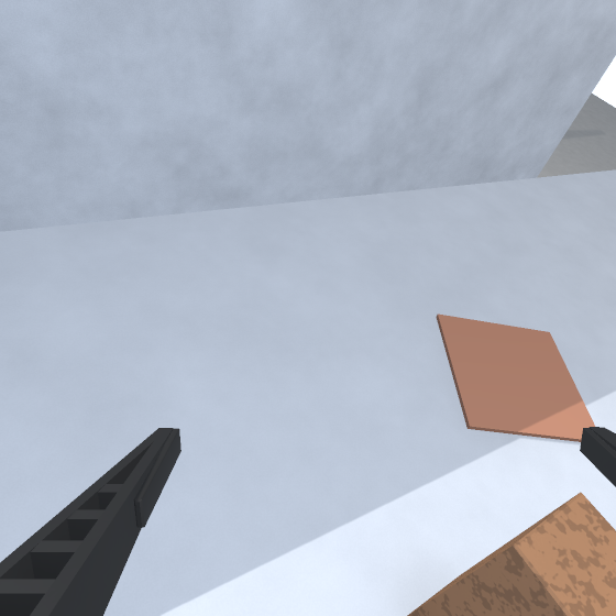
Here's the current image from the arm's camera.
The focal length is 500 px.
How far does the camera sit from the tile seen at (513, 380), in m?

0.331 meters

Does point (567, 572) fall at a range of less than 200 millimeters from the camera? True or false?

True

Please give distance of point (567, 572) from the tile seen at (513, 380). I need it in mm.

195 millimeters

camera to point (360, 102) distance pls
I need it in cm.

51.0 centimeters

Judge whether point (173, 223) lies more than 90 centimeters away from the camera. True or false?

False

